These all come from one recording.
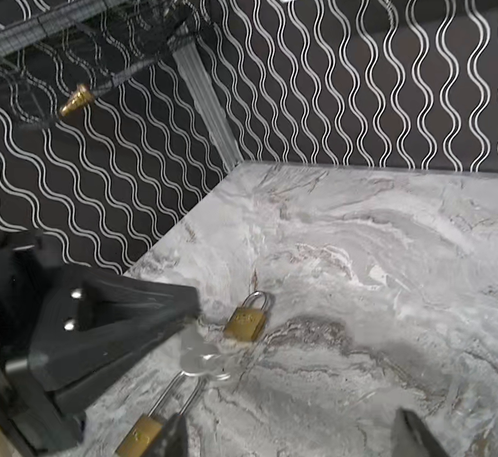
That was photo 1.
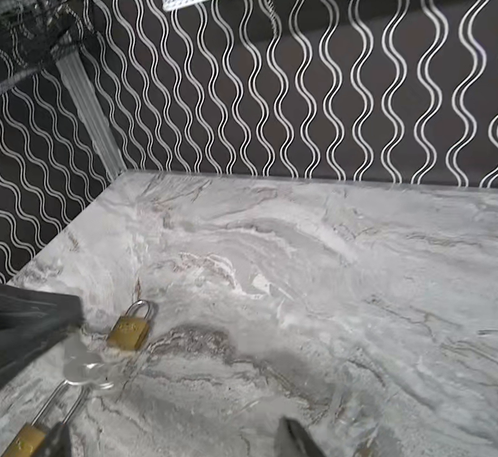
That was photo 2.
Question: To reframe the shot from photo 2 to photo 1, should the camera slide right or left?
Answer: Left.

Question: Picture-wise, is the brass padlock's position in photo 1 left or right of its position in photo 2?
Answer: Right.

